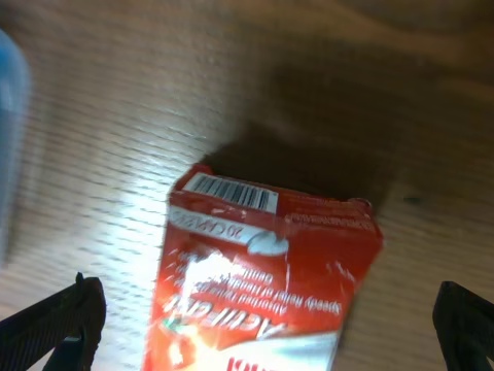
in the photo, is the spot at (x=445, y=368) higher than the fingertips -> no
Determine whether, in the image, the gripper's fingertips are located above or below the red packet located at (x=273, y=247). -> below
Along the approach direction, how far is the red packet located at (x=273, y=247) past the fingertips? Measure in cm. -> 1.4
